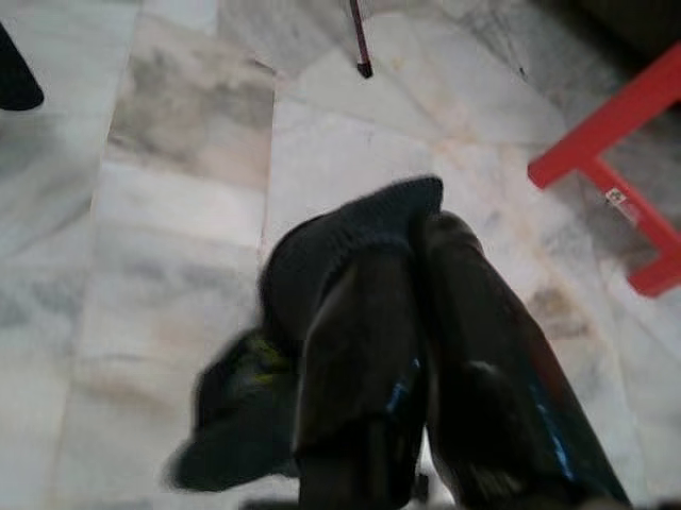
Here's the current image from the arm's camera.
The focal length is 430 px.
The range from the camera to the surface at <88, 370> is 0.653 metres.
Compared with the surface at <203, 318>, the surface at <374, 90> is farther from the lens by 0.208 metres.
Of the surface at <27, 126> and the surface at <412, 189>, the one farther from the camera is the surface at <27, 126>.
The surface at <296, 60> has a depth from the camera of 0.921 metres.
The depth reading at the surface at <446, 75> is 0.946 metres.
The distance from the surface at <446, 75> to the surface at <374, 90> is 0.171 metres.
